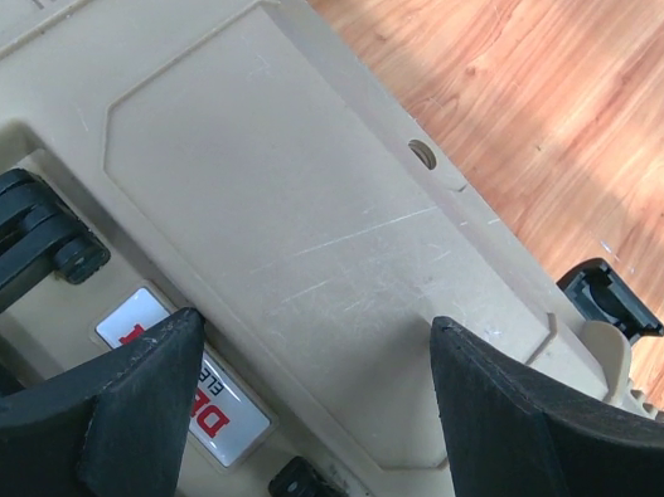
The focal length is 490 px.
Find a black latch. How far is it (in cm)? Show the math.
Pixel: (596, 291)
Edge pixels: (575, 267), (638, 337)
Span in pixels = sqrt((638 - 575)**2 + (337 - 267)**2) = 94 px
Real span ~ 4.7 cm
Depth = focal length * real span / span in pixels = 490 * 4.7 / 94 = 24.5 cm
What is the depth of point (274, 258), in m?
0.143
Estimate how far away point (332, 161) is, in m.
0.152
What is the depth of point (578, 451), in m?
0.062
